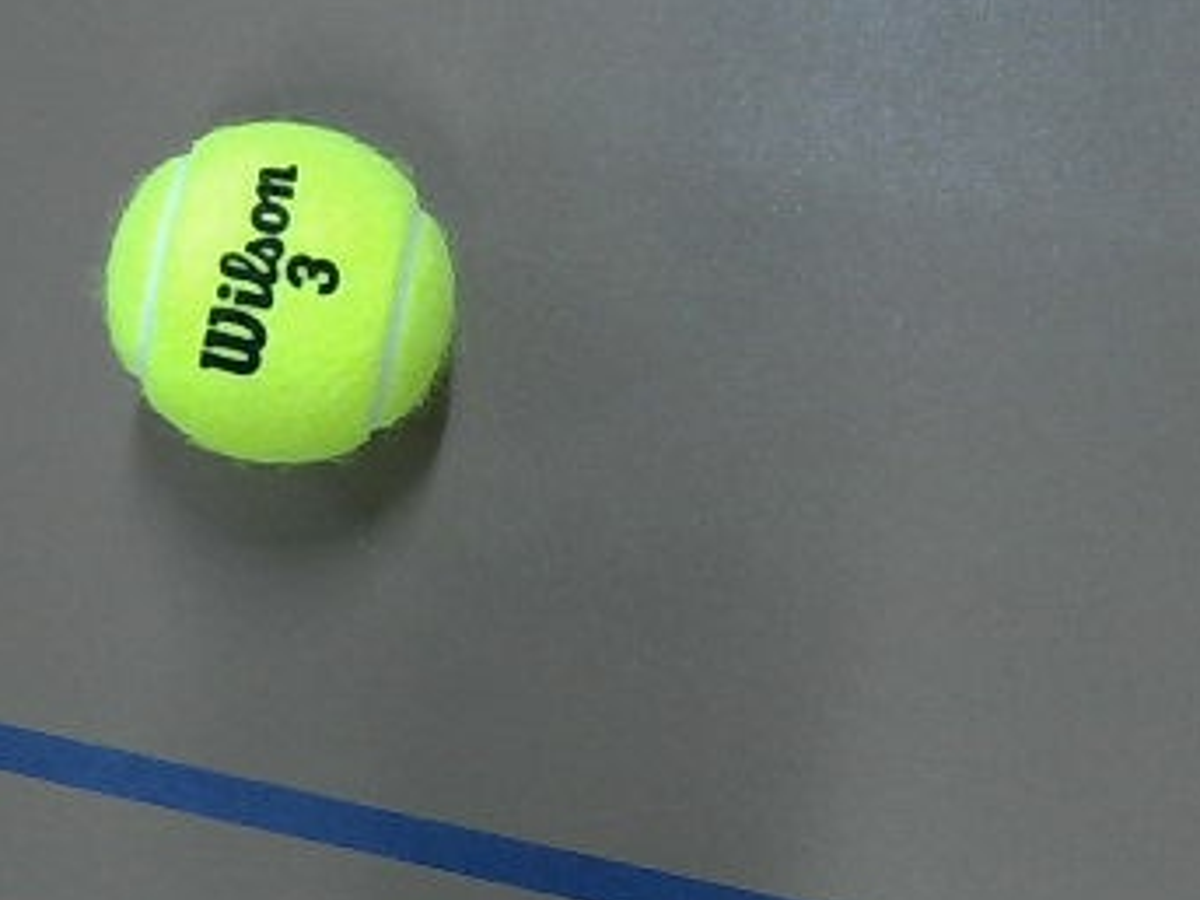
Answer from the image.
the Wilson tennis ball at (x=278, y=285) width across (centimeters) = 6.7
